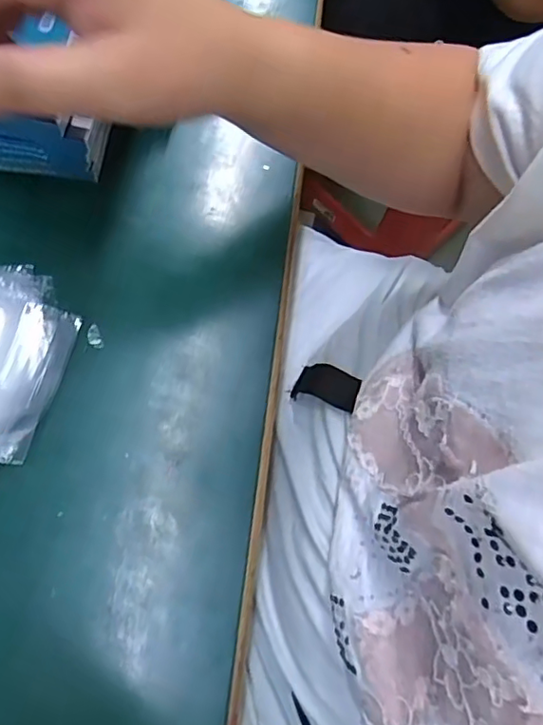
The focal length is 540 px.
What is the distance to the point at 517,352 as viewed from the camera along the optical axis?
0.216 metres

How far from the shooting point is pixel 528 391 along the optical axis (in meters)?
0.211

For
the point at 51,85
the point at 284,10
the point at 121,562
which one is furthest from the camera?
the point at 284,10

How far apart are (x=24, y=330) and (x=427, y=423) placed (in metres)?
0.212

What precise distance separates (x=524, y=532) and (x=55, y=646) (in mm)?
212

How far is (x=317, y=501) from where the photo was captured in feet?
1.189

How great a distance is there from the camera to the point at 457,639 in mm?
240

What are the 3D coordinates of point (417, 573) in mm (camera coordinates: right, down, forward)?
(61, 85, 274)

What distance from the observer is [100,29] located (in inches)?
5.74

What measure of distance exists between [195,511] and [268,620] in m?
0.129

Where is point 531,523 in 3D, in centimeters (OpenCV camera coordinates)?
(8.0, 4.6, 19.7)

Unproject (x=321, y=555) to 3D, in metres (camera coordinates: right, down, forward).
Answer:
(0.025, 0.102, 0.351)

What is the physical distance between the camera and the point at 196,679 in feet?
0.948

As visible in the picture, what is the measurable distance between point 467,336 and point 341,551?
13.9cm

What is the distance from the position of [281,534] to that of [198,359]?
14.2 centimetres

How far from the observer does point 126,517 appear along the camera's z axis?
293 millimetres

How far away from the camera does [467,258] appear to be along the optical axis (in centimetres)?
28.2

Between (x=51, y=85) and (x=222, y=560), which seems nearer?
(x=51, y=85)

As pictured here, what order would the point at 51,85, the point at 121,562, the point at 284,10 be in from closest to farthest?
the point at 51,85 → the point at 121,562 → the point at 284,10

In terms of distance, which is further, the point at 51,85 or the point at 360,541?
the point at 360,541

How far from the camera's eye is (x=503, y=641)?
21.9 centimetres

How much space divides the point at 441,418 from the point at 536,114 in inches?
5.36

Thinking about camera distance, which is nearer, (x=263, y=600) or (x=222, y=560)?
(x=222, y=560)
